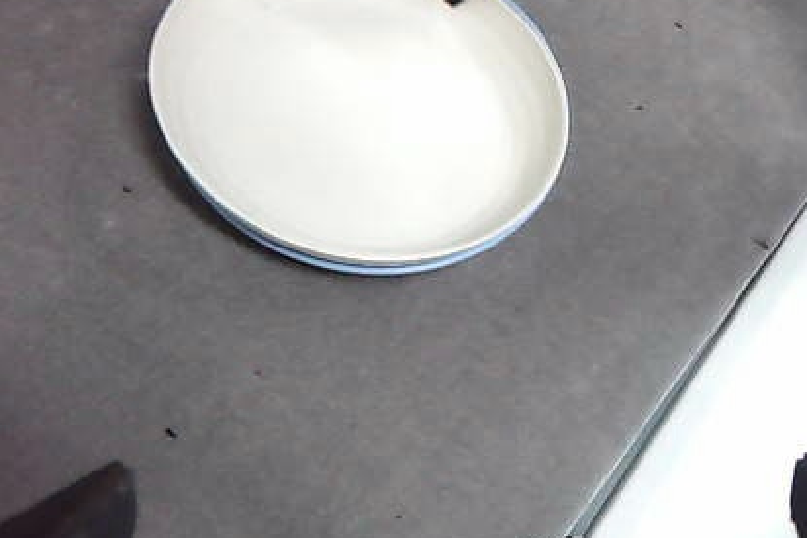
the white plate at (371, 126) horizontal side vs hand: Left.
the white plate depth: 459 mm.
